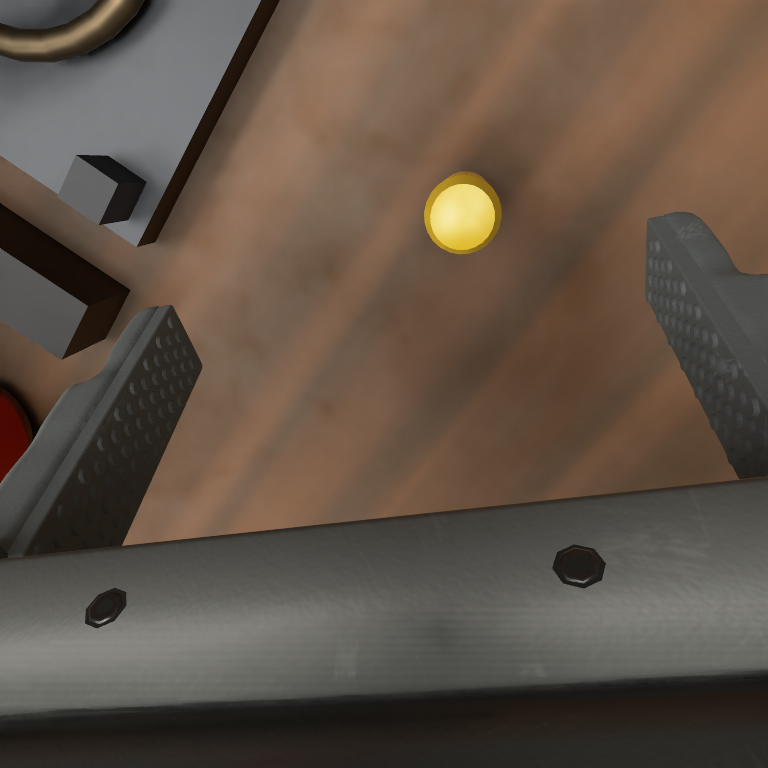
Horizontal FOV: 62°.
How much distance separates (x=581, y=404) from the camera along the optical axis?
25.1cm

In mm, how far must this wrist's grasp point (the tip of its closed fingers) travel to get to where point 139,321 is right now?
63

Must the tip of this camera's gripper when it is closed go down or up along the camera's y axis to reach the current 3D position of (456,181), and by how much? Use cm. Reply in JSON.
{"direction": "up", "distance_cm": 3.0}

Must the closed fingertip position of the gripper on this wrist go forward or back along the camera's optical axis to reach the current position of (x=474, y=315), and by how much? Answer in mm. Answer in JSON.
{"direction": "forward", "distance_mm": 92}

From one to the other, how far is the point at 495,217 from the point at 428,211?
17mm

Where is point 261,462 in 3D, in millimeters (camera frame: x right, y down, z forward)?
(-53, 34, 277)

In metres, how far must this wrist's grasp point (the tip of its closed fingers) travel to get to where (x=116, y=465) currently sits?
0.073

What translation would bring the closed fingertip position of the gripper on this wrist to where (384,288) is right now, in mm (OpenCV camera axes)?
(-4, -16, 93)

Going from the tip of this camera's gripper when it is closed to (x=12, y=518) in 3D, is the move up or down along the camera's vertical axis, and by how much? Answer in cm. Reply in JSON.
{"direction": "down", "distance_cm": 4.2}

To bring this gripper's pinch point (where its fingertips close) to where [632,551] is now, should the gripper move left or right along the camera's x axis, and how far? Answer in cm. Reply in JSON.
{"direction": "right", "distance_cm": 1.9}

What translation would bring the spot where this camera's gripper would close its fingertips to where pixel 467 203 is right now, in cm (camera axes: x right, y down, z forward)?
(1.6, -2.4, 0.4)

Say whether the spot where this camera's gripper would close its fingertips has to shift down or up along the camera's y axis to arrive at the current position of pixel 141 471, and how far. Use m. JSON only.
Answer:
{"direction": "down", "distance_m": 0.039}

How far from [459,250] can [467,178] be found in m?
0.018

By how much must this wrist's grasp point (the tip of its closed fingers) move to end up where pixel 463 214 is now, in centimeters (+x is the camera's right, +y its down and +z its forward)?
(1.5, -2.2, 0.5)

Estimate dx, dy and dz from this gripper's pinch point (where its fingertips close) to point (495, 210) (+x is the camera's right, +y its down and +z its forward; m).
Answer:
(0.023, -0.023, 0.006)

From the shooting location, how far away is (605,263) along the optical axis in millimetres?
233

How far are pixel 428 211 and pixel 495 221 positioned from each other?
0.67 inches

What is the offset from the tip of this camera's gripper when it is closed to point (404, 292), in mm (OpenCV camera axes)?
(4, -15, 92)

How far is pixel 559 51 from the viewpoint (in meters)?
0.213

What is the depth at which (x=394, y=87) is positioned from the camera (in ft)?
0.729
